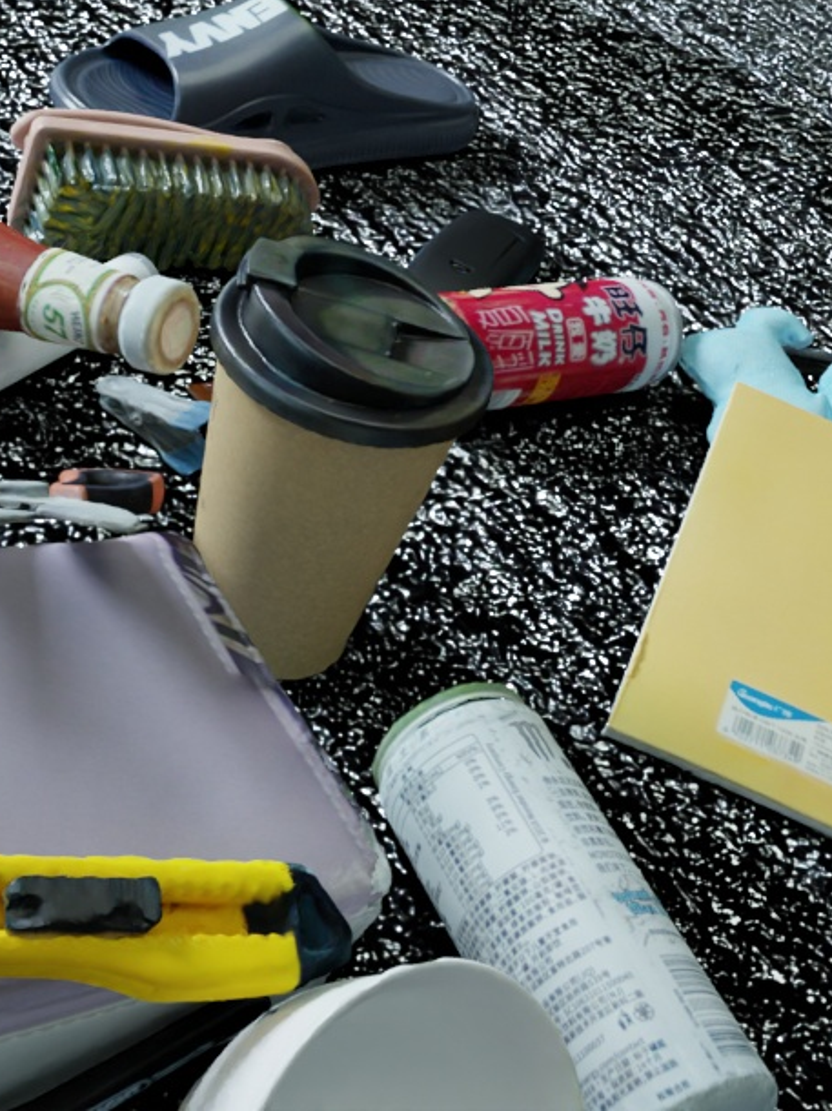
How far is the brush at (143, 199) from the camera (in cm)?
77.3
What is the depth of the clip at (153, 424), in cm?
66.7
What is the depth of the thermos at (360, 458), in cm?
55.9
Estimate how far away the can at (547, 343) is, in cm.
75.4
